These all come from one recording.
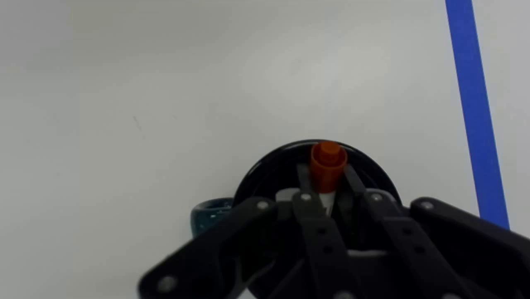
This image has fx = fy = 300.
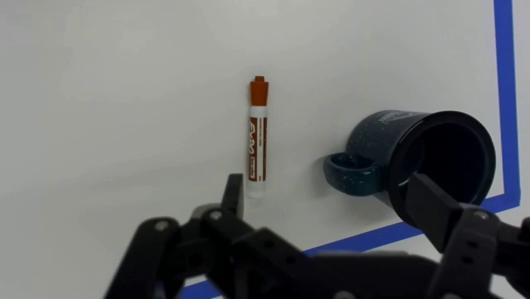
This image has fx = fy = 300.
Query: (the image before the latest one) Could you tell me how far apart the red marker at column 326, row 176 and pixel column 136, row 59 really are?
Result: 8.5 in
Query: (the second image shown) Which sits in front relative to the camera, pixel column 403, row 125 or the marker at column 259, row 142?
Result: Pixel column 403, row 125
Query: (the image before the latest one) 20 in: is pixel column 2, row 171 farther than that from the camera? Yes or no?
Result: No
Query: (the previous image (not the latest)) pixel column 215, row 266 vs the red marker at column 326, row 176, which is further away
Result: The red marker at column 326, row 176
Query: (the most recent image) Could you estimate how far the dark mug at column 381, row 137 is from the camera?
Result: 10.9 in
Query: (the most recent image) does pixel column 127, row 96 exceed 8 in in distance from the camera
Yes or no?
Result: Yes
